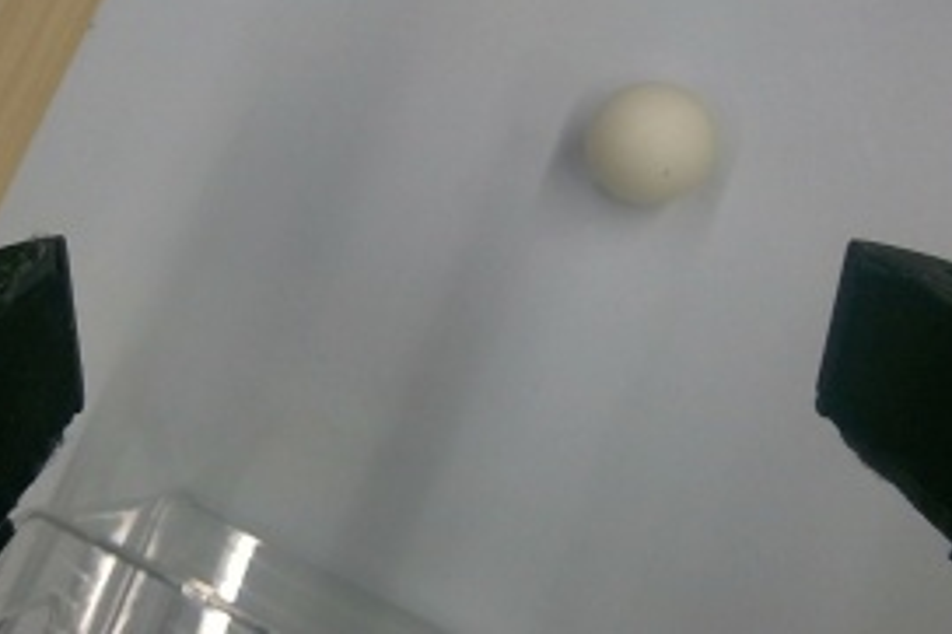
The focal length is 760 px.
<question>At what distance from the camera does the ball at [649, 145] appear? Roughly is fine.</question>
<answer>23 centimeters</answer>
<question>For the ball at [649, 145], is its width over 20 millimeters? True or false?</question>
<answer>true</answer>
